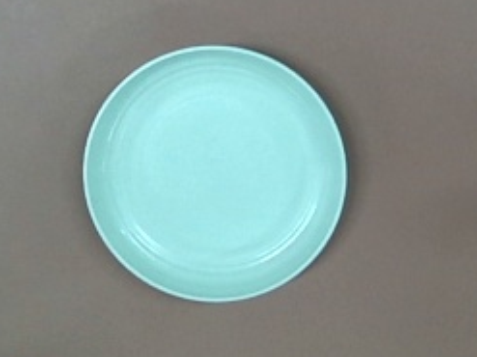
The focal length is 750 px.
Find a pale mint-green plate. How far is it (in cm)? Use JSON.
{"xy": [213, 168], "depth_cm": 58.3}
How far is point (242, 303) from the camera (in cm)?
60.8
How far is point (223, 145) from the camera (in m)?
0.58
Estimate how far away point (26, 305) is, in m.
0.61
